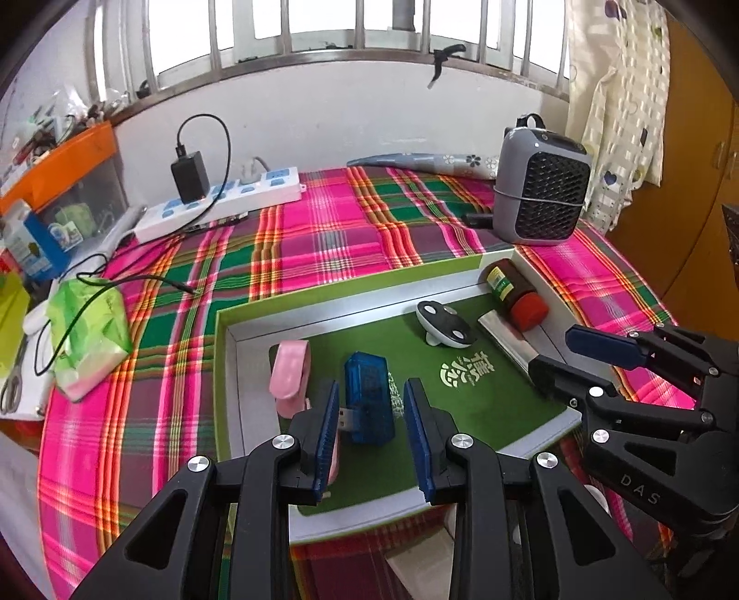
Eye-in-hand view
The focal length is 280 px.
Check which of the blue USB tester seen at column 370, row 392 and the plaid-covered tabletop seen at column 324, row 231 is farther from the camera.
plaid-covered tabletop
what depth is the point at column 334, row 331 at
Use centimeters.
20.2
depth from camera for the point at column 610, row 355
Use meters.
0.122
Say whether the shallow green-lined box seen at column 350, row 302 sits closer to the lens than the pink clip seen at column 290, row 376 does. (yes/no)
No.
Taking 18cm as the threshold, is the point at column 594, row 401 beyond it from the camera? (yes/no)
No.
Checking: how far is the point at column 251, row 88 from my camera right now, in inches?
14.6
